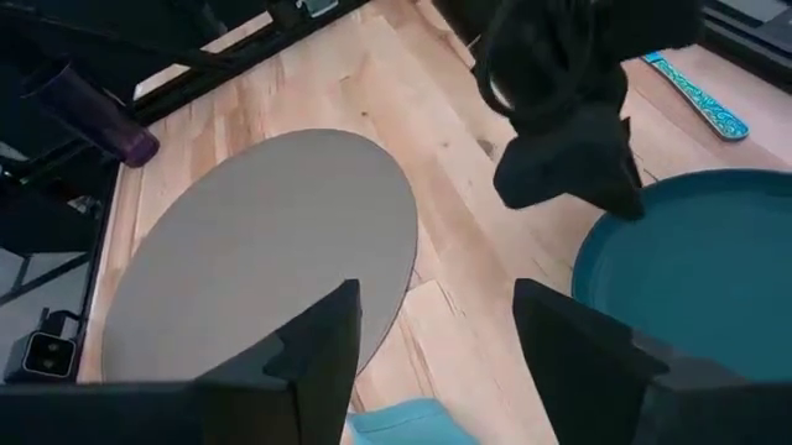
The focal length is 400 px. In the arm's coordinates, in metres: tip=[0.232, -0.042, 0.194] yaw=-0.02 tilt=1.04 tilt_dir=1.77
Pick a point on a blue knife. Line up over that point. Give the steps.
Blue knife: pixel (730, 127)
Going straight down, the gripper lands at: (521, 428)
Offset right in the image ~ 0.205 m
Offset up in the image ~ 0.210 m
Image right, in the arm's axes = (cos(yaw), sin(yaw)) = (cos(-0.02), sin(-0.02)) = (1.000, -0.020)
Image up, in the arm's axes = (-sin(yaw), cos(yaw)) = (0.020, 1.000)
Move = offset right * image right + offset up * image up = 0.205 * (1.000, -0.020) + 0.210 * (0.020, 1.000) = (0.209, 0.206) m
Target = tip + move = (0.232, -0.042) + (0.209, 0.206) = (0.441, 0.164) m
Distance to move = sqrt(0.209**2 + 0.206**2) = 0.293 m
Lined up already (within 0.02 m)? 0.293 >= 0.02, so no
